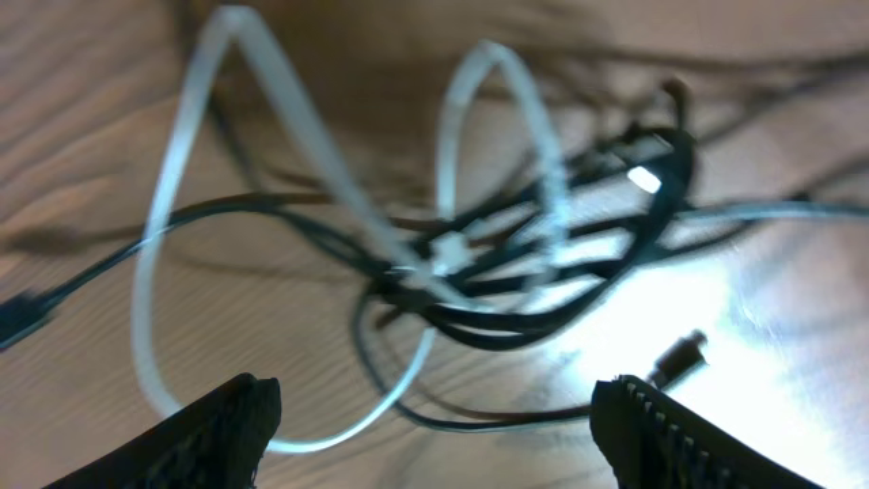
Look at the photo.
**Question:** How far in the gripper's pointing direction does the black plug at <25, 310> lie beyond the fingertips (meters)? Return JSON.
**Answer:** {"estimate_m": 0.106}

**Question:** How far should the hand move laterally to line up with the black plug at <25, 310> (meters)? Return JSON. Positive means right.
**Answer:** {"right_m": -0.201}

